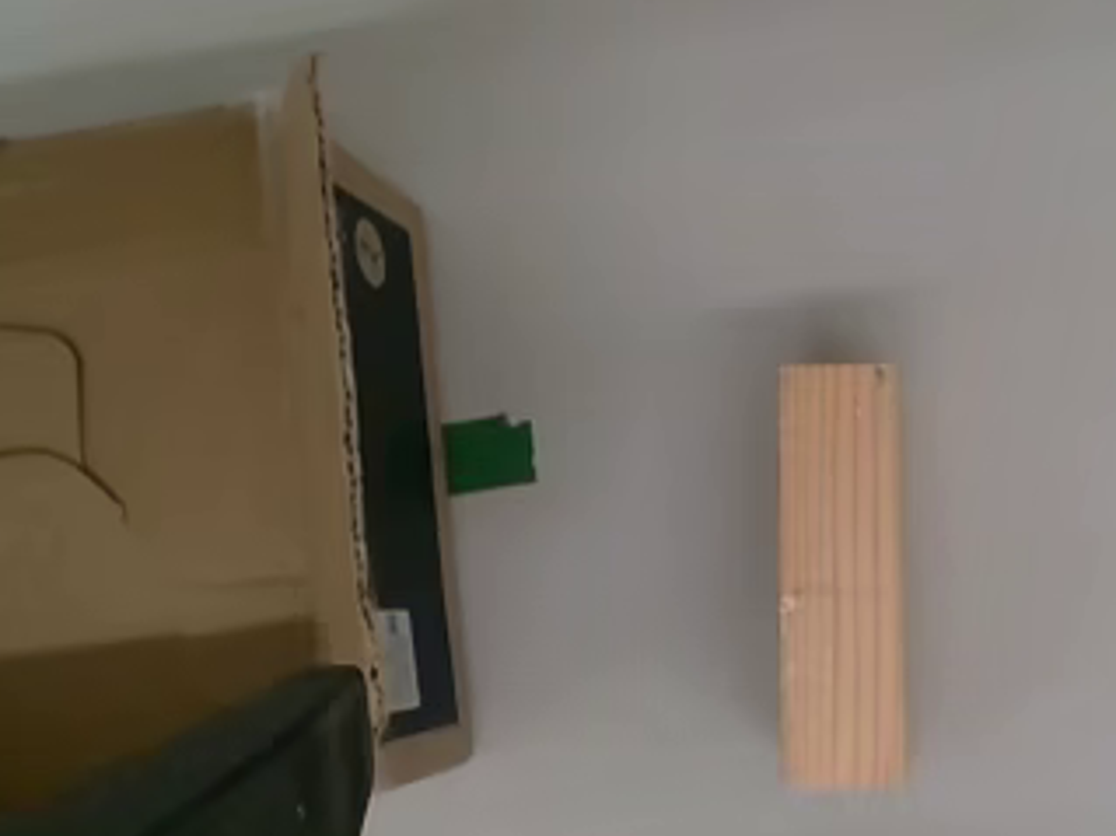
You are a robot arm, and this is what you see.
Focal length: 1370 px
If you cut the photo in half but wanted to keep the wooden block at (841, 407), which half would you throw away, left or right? left
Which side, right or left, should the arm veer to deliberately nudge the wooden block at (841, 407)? right
